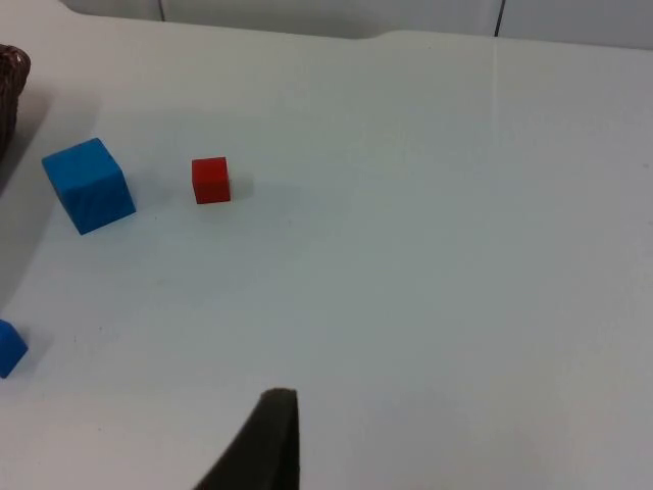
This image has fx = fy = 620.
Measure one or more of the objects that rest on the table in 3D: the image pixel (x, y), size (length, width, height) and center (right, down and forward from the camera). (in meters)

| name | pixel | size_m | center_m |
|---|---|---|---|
| blue cube | [92, 188] | [0.052, 0.047, 0.052] | [-0.197, -0.046, 0.523] |
| red cube | [210, 182] | [0.030, 0.025, 0.029] | [-0.100, -0.055, 0.548] |

